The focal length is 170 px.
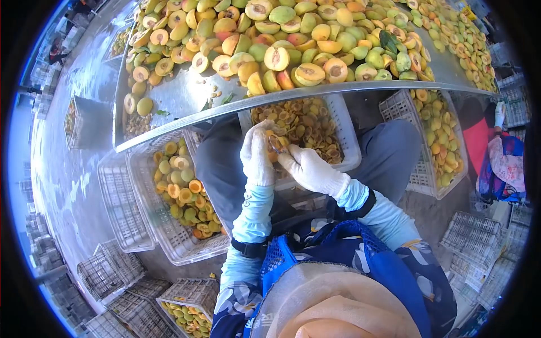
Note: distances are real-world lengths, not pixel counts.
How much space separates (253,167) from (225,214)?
18.3 cm

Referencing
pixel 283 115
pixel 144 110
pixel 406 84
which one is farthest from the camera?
pixel 283 115

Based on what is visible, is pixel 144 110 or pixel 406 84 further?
pixel 144 110

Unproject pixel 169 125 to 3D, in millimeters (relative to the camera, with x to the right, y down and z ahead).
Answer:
(-258, -91, 370)

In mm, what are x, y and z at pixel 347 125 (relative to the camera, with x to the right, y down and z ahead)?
(241, -119, 521)

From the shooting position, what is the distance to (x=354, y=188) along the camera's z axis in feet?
0.933

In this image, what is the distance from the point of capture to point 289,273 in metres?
0.205

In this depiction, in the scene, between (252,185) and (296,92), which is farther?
(296,92)

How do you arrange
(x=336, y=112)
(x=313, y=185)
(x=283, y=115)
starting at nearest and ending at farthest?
(x=313, y=185), (x=336, y=112), (x=283, y=115)

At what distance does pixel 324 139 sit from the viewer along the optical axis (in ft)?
2.042

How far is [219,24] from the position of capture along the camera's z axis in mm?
313

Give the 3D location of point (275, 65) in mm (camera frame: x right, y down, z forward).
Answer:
(5, -213, 340)

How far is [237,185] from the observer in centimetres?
39.0

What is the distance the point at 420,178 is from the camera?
57.0 centimetres

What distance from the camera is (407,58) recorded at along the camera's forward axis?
11.37 inches

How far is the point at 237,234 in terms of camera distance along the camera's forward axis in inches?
13.02

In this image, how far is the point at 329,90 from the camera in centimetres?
35.0

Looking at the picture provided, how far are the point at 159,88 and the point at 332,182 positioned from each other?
0.546m

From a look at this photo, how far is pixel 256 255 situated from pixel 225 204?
0.142 m

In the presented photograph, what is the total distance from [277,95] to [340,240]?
0.330 meters

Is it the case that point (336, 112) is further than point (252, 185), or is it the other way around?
point (336, 112)

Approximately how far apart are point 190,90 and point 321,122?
472mm

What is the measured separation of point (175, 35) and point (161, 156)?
1.813 ft
